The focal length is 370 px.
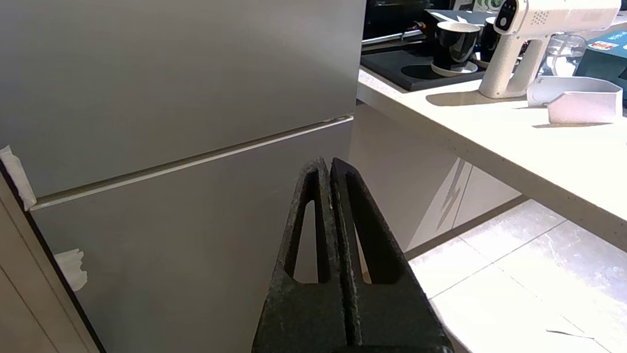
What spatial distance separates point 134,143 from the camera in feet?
1.905

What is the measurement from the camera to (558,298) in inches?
54.24

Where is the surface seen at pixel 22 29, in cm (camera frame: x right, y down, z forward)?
(-35.4, -17.8, 43.7)

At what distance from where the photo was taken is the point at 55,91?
0.487 metres

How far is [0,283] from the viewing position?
26.04 inches

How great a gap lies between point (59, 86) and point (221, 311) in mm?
613

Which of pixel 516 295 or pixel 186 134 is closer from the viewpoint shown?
pixel 186 134

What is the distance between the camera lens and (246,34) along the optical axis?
59.2cm

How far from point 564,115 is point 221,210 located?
653 mm

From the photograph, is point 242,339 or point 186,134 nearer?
point 186,134

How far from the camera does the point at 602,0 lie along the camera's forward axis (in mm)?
701

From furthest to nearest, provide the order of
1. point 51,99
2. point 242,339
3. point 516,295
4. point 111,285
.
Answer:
point 516,295, point 242,339, point 111,285, point 51,99

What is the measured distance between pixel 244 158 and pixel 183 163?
115 millimetres

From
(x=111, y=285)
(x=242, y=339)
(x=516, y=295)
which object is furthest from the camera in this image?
(x=516, y=295)

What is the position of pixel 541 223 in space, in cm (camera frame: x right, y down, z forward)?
(98.2, 20.5, 165.0)

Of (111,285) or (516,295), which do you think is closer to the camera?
(111,285)

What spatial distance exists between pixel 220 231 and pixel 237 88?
0.303m

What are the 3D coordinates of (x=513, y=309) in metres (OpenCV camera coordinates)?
(0.701, 0.467, 1.331)

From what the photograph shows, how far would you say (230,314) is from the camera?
91.5 centimetres

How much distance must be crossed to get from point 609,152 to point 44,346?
1145mm

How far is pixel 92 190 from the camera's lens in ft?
1.908

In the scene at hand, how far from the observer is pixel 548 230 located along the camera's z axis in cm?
162.2

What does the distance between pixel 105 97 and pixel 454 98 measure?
63.3 centimetres
